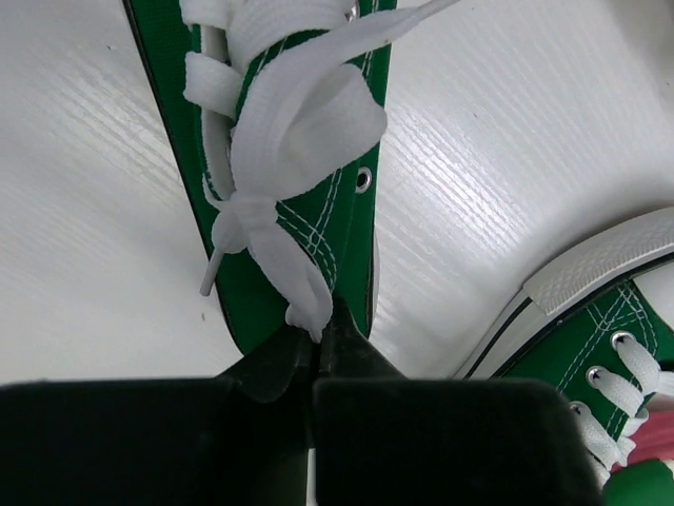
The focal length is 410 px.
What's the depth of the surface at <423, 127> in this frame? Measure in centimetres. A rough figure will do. 16 cm
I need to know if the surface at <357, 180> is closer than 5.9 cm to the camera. no
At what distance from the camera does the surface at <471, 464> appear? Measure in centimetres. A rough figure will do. 3 cm
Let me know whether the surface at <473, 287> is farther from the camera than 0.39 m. no
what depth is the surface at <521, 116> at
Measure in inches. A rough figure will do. 7 in
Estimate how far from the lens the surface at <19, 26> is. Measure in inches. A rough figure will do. 5 in
